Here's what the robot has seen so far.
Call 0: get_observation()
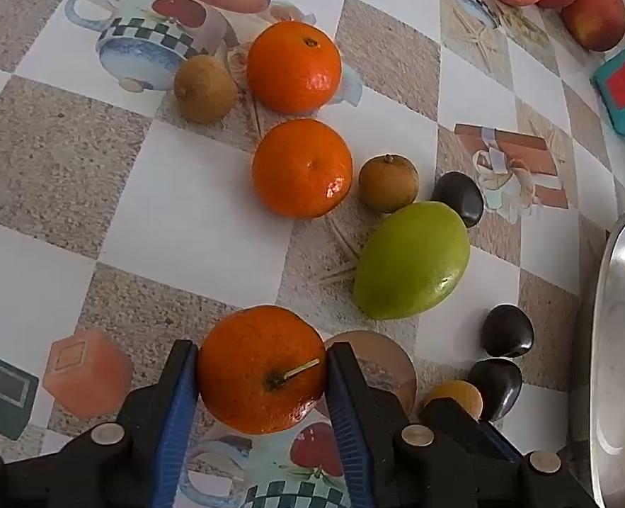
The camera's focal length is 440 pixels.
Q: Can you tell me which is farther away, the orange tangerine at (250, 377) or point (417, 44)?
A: point (417, 44)
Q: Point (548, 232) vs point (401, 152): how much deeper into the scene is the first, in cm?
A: 3.7 cm
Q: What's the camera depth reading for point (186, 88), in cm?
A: 14.8 cm
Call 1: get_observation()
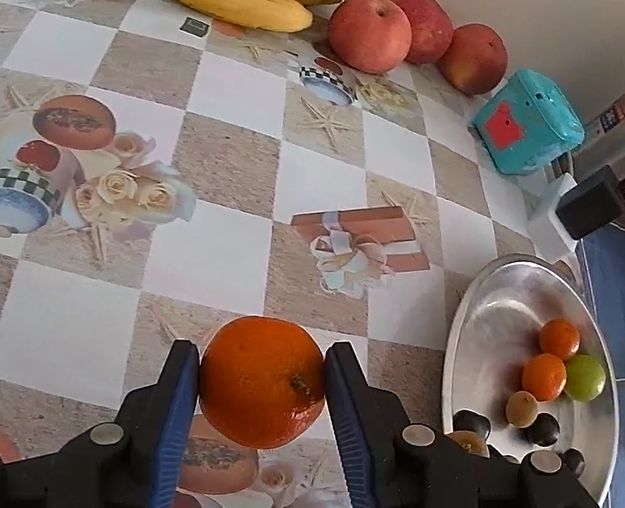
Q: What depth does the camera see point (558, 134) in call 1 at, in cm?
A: 33.9 cm
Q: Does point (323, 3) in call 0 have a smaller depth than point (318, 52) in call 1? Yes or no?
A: yes
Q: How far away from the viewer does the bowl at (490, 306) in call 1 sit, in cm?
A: 31.1 cm
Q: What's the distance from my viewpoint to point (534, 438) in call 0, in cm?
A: 20.3 cm
